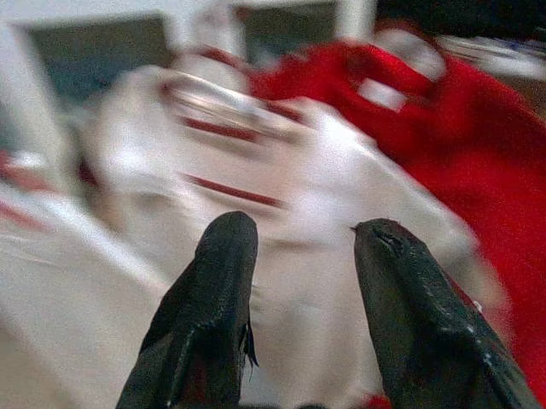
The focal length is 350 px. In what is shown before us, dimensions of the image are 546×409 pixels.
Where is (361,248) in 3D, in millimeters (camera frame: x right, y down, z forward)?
(23, 12, 97)

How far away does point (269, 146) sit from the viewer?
0.799 feet

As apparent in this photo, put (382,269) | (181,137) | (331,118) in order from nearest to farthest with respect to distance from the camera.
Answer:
1. (382,269)
2. (331,118)
3. (181,137)

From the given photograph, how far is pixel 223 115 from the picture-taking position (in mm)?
247

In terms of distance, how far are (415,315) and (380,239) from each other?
0.88 inches

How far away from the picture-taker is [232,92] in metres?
0.246

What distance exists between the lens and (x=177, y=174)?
0.271m

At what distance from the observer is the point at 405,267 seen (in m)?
0.070

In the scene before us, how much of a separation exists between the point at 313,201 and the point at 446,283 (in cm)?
15.5

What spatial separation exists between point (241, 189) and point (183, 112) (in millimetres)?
72

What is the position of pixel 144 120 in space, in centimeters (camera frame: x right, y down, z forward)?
(-9.4, -6.0, 24.6)

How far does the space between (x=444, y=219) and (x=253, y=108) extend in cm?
14.3

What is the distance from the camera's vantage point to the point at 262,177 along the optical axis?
0.851 feet

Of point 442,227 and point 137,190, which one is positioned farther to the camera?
point 137,190

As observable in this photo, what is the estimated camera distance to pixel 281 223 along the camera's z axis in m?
0.233

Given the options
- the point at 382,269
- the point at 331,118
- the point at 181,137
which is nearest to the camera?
the point at 382,269

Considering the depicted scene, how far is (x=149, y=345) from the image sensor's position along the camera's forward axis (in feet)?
0.203

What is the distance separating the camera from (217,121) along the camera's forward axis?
0.251 m

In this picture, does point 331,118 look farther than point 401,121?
No

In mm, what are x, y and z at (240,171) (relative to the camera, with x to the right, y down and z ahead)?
(-28, -25, 267)

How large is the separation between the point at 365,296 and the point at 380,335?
15 millimetres

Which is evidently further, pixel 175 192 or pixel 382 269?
pixel 175 192

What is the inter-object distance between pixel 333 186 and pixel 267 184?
0.061 meters
